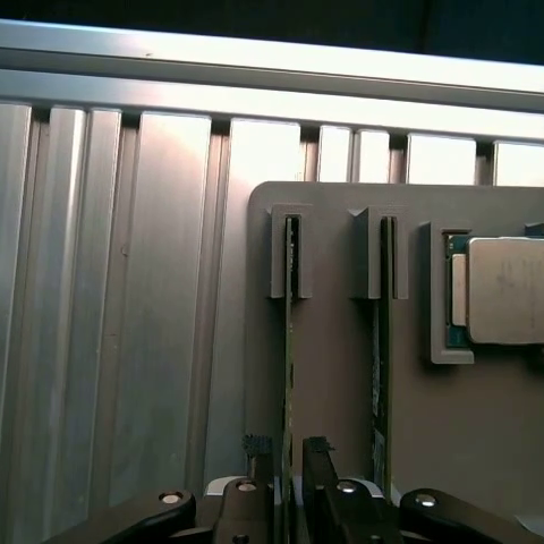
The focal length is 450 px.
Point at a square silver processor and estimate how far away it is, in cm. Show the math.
Position in the image: (512, 272)
Edge pixels: (514, 238), (514, 345)
Size in the image = 345 - 238 = 107 px
Physical size ≈ 4.2 cm
Depth = focal length × physical size / size in the image = 450 × 4.2 / 107 = 17.7 cm
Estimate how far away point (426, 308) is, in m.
0.18
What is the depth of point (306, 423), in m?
0.18
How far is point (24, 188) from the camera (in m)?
0.20
